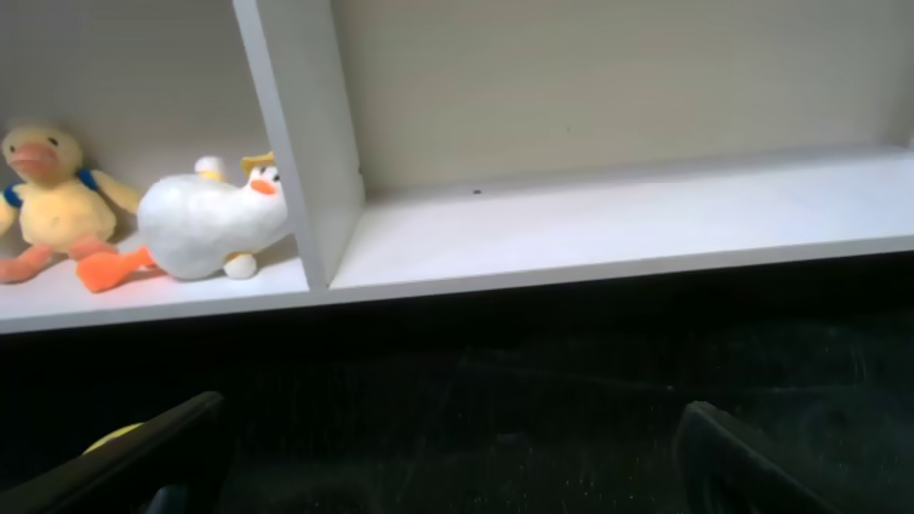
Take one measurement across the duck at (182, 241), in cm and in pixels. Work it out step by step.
True span ≈ 7.4 cm
Edge pixels: (177, 175), (186, 279)
Span in pixels = √((186 − 177)² + (279 − 175)²) = 104 px
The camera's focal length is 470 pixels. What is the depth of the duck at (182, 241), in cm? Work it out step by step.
Distance from the camera = focal length × true span ÷ span in pixels = 470 × 7.4 ÷ 104 = 33.4 cm
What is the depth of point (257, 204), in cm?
31.9
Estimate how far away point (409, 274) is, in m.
0.315
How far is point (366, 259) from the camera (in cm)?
34.2
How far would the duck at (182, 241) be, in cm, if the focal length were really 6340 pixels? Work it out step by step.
Distance from the camera = focal length × true span ÷ span in pixels = 6340 × 7.4 ÷ 104 = 451.1 cm
